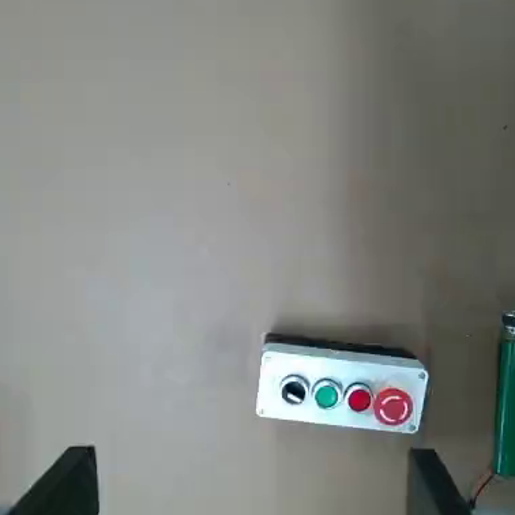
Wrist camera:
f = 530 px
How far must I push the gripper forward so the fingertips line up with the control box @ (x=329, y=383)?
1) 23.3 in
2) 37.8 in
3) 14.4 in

3)

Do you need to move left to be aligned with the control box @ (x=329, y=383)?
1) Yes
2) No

2)

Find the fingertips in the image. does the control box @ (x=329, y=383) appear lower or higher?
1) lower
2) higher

2)

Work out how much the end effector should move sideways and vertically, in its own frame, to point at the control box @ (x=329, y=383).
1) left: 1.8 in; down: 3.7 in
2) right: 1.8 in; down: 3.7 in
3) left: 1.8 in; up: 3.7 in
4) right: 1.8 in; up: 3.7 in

2)

